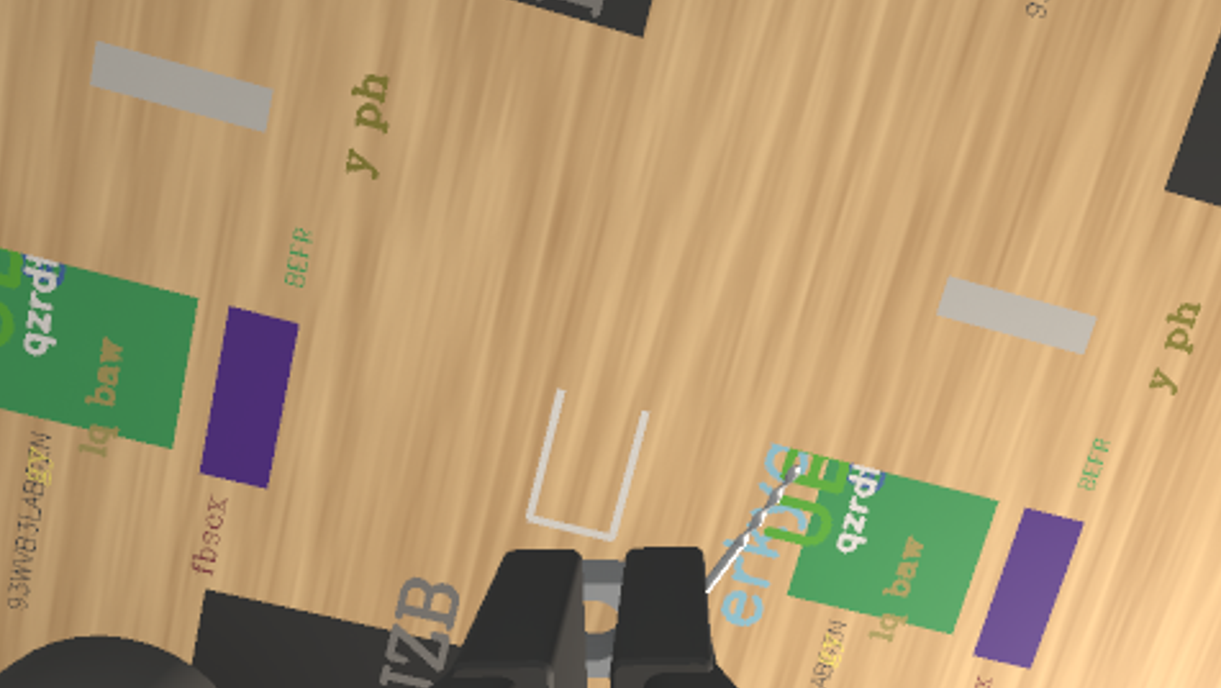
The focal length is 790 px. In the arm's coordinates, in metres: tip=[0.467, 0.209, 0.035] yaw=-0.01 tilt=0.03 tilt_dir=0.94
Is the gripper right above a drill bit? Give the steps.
Drill bit: pixel (745, 537)
Going straight down, the gripper lands at: (633, 430)
Error right in the picture ≈ 0.028 m
Error up in the picture ≈ -0.030 m
Picture right, in the arm's axes = (cos(yaw), sin(yaw)) = (cos(-0.01), sin(-0.01)) = (1.000, -0.010)
Picture up, in the arm's axes = (-sin(yaw), cos(yaw)) = (0.010, 1.000)
Move = error right × picture right + error up × picture up = 0.028 × (1.000, -0.010) + (-0.030) × (0.010, 1.000) = (0.028, -0.030) m
Target = tip + move = (0.467, 0.209) + (0.028, -0.030) = (0.495, 0.179) m
Distance to move = √(0.028² + (-0.030)²) = 0.041 m
Lined up (within 0.02 m)? 0.041 ≥ 0.02, so no
